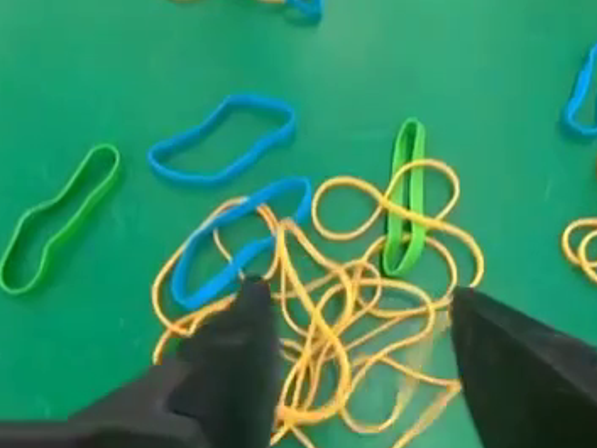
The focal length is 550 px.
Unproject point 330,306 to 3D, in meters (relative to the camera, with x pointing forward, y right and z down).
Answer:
(0.237, 0.014, 0.036)

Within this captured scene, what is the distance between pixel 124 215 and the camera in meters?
0.26

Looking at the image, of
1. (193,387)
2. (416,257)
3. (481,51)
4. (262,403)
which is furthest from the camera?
(481,51)

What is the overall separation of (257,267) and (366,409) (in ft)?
0.24

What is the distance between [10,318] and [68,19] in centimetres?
16.8

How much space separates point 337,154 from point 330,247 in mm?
50

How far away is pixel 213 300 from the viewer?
23.7 cm

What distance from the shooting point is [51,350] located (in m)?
0.23

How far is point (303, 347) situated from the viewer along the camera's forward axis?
0.752ft

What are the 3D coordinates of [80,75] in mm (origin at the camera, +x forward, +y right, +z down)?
(288, -113, -78)

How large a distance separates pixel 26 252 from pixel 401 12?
23.4 centimetres

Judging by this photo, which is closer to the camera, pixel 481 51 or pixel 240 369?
pixel 240 369

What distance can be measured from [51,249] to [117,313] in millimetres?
42

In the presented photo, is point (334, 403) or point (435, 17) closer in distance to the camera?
point (334, 403)

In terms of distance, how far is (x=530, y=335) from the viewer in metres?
0.08

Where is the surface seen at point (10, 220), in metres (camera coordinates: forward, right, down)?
(0.253, -0.130, -0.002)

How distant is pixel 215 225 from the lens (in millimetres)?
249

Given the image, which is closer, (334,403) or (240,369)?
(240,369)

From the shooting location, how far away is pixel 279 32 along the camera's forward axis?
30.3 cm

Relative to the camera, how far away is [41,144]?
0.27 metres

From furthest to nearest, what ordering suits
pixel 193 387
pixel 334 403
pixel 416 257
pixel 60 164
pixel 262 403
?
pixel 60 164 → pixel 416 257 → pixel 334 403 → pixel 262 403 → pixel 193 387

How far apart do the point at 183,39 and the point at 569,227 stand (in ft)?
0.72

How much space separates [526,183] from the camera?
26.6 centimetres
